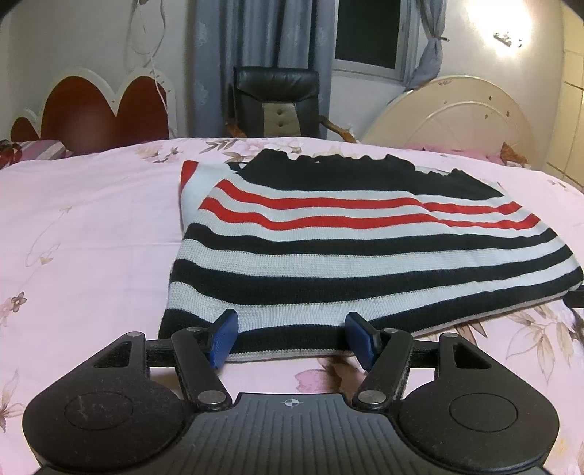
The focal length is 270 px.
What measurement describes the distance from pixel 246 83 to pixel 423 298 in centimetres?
132.0

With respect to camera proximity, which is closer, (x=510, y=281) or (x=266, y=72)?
(x=510, y=281)

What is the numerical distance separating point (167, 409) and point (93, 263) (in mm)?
190

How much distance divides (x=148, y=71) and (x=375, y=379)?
1.783 meters

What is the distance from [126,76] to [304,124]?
1142 millimetres

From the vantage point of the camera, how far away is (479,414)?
0.158ft

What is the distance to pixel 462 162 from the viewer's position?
1.605 feet

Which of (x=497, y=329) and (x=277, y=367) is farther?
(x=497, y=329)

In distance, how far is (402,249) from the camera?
202mm

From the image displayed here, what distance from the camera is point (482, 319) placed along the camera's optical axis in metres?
0.168

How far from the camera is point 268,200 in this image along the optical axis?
9.85 inches

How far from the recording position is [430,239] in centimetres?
21.2

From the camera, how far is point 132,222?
233 millimetres

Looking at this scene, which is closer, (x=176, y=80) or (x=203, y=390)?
(x=203, y=390)

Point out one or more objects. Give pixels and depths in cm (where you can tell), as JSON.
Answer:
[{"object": "pink floral bedspread", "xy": [84, 227], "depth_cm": 22.2}, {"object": "striped knit sweater", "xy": [329, 249], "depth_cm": 19.9}, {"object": "black office chair", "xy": [277, 102], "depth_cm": 123.1}, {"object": "cream round board", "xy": [453, 121], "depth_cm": 157.5}, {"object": "red scalloped headboard", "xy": [99, 110], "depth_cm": 119.2}, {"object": "striped pillow", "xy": [44, 150]}]

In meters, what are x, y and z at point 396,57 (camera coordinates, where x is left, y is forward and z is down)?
(-0.710, 1.412, -1.343)

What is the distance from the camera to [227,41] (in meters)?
1.087

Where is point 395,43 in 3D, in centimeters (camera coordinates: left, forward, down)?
(-69.6, 134.3, -143.1)
